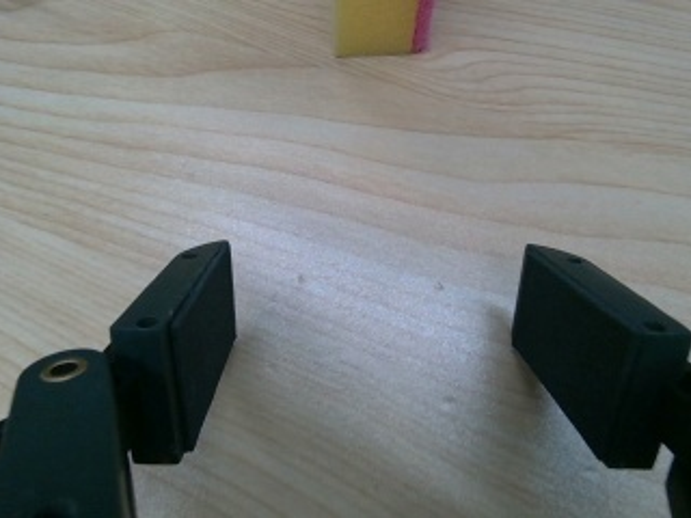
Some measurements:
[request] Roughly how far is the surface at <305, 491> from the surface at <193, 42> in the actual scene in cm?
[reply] 14.6
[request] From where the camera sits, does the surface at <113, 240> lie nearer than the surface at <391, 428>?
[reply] nope
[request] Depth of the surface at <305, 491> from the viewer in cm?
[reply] 9.4
